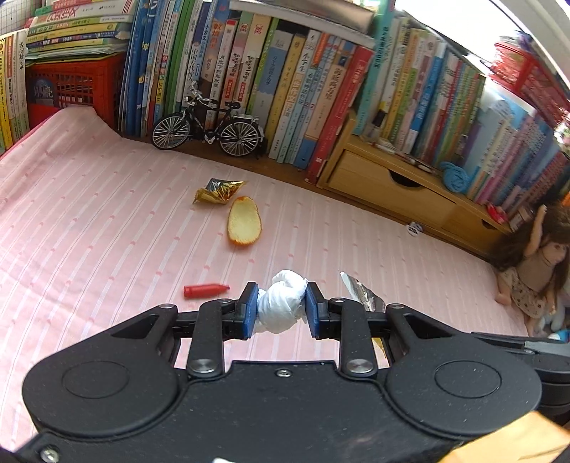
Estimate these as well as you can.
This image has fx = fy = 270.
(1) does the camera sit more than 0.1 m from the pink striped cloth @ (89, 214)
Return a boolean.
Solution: true
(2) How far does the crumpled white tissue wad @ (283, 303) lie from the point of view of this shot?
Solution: 0.130 m
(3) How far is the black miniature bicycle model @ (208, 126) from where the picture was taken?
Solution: 0.395 m
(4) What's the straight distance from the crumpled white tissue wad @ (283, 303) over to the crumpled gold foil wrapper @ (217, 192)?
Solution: 0.216 m
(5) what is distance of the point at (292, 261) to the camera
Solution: 0.315 m
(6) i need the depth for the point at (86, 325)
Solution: 0.185 m
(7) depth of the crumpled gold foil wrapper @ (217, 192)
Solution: 0.315 m
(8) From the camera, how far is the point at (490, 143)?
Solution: 0.338 m
